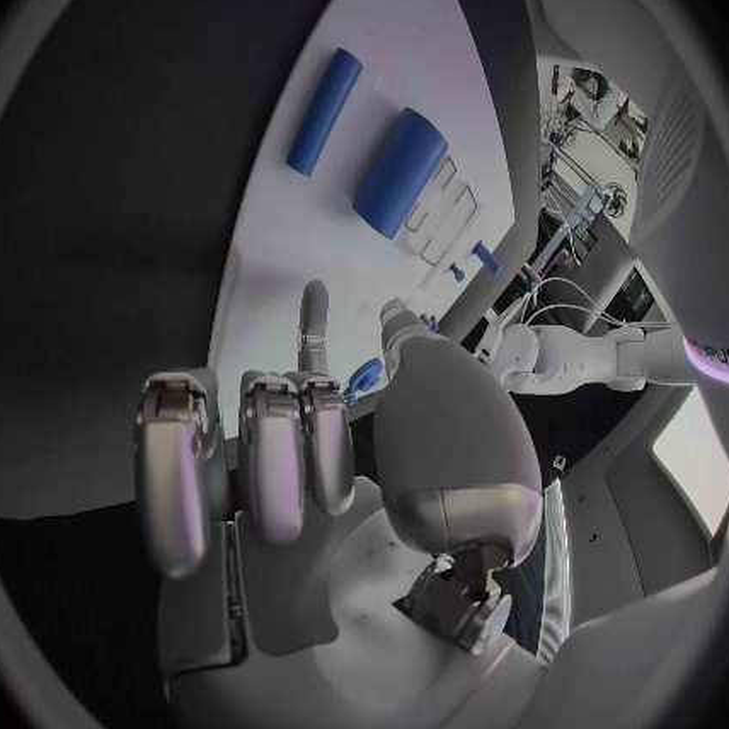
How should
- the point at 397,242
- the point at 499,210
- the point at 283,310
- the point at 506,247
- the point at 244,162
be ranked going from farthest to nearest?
the point at 506,247, the point at 499,210, the point at 397,242, the point at 283,310, the point at 244,162

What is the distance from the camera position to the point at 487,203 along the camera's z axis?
9.11 inches

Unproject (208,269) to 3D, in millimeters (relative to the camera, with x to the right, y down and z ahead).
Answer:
(-89, -43, 108)

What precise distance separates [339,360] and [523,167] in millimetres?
337

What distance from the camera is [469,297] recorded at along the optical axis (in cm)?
44.6

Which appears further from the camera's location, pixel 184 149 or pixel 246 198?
pixel 246 198

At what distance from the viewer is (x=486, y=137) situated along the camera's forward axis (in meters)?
0.154

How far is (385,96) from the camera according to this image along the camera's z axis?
0.091m

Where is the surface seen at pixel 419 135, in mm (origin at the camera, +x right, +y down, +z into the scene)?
(31, -97, 96)

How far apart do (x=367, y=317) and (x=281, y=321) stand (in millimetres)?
105

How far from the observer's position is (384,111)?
0.322 feet

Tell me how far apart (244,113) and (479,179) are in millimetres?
223

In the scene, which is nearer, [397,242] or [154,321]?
[154,321]

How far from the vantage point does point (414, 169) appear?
0.349ft

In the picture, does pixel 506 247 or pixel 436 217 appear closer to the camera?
pixel 436 217

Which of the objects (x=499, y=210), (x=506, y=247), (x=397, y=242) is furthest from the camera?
(x=506, y=247)

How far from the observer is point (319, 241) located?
0.463 feet

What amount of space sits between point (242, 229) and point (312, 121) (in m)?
0.057

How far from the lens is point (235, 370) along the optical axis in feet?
0.575

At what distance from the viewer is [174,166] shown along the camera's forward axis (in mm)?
62

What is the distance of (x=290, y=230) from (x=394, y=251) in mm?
107

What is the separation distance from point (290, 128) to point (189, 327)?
0.378 ft

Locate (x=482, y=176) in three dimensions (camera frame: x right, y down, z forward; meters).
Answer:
(0.127, -0.156, 0.191)
